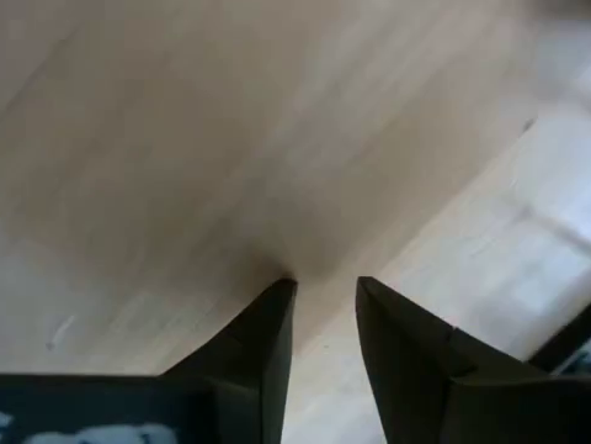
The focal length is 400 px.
Of the two, the surface at (325, 273) and the surface at (384, 374), the one nearest the camera is the surface at (384, 374).
The segment joining the surface at (550, 385) and the surface at (325, 273) has a length of 7 centimeters.
The distance from the camera to the surface at (289, 324) comes out to 9 centimeters.
